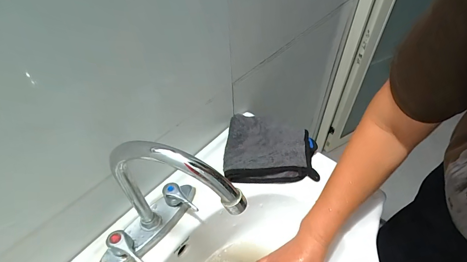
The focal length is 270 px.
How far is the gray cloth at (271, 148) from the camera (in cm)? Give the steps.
Endpoints: (225, 148), (317, 148)
Real span ≈ 18.9 cm
Span in pixels = 317 - 225 = 92 px
Depth = focal length × real span / span in pixels = 270 × 18.9 / 92 = 55.5 cm
